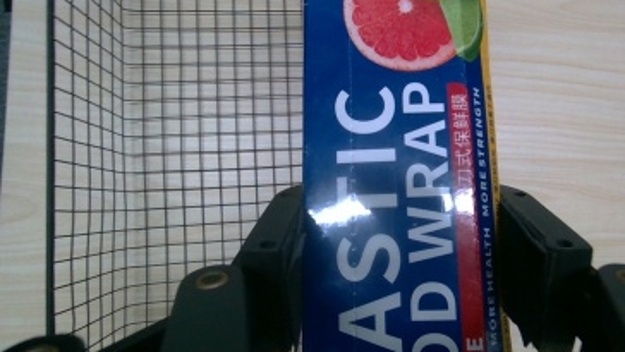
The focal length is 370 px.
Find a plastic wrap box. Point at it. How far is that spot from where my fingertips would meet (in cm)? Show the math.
Where the fingertips would meet: pixel (395, 213), depth ≈ 11.4 cm
Plastic wrap box: pixel (399, 155), depth ≈ 7.7 cm
Ahead = object depth − fingertip depth = 7.7 − 11.4 = -3.7 cm
Right of the fingertips ≈ -0.2 cm
Down from the fingertips ≈ -1.4 cm
Total distance = √(ahead² + right² + down²) = √((-3.7)² + (-0.2)² + (-1.4)²) = 4.0 cm
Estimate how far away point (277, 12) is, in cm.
28.0
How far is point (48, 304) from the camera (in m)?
0.18
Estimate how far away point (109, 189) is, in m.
0.24
